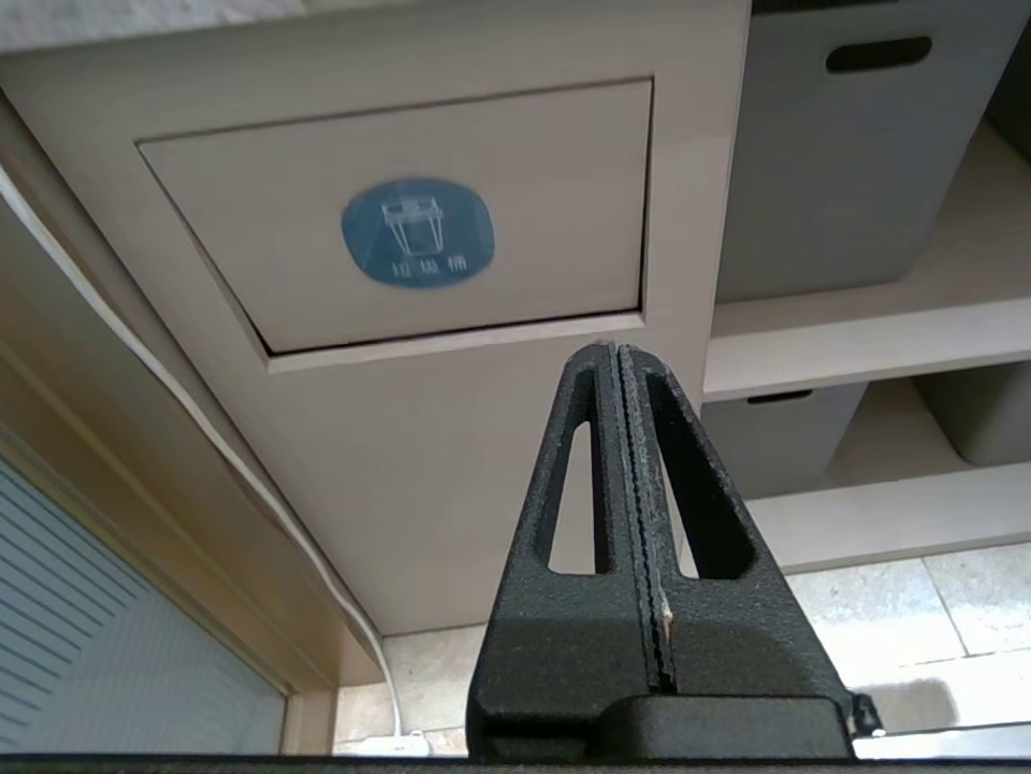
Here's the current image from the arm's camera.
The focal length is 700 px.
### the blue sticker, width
~9.8 cm.

